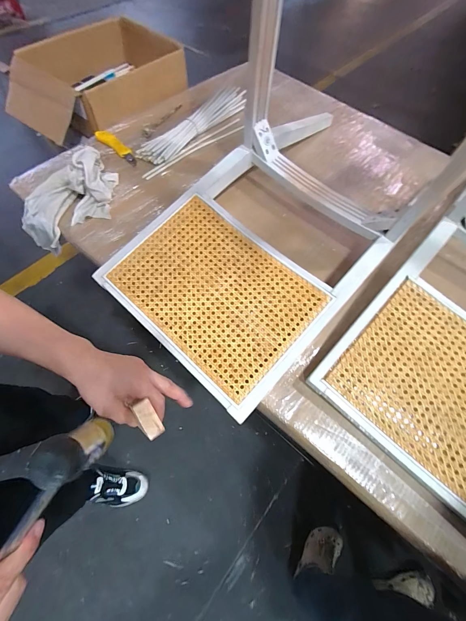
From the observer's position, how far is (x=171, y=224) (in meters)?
0.624

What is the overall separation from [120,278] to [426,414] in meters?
0.637

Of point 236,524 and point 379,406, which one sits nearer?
point 379,406

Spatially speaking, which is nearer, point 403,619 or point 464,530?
point 464,530

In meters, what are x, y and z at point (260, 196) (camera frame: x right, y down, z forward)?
(0.075, -0.313, 0.762)

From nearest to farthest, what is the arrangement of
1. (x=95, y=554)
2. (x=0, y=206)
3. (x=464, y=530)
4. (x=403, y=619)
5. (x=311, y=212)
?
(x=464, y=530), (x=403, y=619), (x=311, y=212), (x=95, y=554), (x=0, y=206)

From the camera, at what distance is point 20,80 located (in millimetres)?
841

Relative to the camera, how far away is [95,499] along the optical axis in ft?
3.238

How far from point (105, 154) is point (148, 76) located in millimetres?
346

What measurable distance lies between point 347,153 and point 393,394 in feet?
2.418

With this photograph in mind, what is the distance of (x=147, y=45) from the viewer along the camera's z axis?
984 millimetres

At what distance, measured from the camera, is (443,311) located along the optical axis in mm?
532

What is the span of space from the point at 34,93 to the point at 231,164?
0.678m

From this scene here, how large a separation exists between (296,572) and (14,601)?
3.226ft

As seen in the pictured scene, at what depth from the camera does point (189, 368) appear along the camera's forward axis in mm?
536

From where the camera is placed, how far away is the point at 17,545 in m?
0.261

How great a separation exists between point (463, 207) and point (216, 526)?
1.225 metres

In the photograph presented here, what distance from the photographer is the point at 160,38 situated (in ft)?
3.135

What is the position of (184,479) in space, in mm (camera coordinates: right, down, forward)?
(-190, 666, 1088)

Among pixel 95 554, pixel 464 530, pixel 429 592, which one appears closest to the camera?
pixel 464 530

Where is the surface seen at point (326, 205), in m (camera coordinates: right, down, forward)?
(0.216, -0.243, 0.642)

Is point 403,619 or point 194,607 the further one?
point 194,607

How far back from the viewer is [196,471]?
1100mm
